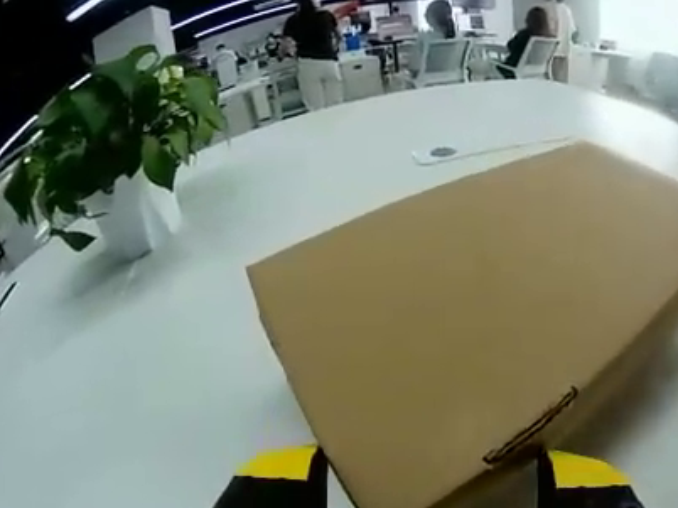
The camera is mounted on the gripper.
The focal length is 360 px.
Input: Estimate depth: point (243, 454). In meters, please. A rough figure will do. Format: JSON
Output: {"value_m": 0.20}
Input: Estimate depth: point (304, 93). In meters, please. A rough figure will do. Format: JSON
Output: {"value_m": 2.61}
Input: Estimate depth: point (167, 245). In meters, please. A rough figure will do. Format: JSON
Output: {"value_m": 0.50}
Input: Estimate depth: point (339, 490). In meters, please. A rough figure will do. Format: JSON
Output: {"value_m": 0.17}
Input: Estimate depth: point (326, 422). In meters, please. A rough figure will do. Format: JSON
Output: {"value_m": 0.11}
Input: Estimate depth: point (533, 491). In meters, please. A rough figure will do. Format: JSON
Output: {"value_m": 0.13}
